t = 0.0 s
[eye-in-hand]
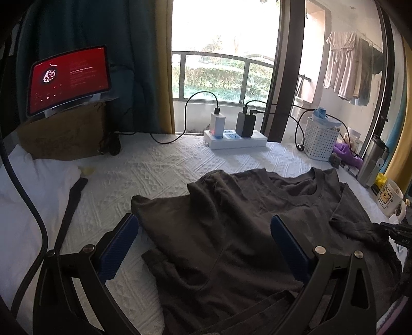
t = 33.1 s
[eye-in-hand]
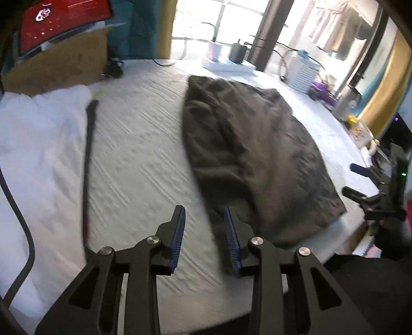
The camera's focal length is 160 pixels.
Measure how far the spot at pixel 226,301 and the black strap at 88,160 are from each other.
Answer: About 0.230 meters
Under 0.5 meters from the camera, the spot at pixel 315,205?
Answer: Yes
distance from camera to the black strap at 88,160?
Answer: About 0.166 meters
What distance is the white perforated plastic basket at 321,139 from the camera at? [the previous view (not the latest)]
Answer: About 0.387 meters
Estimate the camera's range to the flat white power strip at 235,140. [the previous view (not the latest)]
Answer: About 0.423 meters
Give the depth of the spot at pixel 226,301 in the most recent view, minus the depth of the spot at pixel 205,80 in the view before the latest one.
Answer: -1.566 meters
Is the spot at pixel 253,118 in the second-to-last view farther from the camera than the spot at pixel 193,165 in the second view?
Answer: Yes
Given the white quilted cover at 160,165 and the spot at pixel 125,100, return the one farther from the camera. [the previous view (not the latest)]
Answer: The spot at pixel 125,100
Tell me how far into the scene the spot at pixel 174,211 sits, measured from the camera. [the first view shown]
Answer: About 0.234 meters
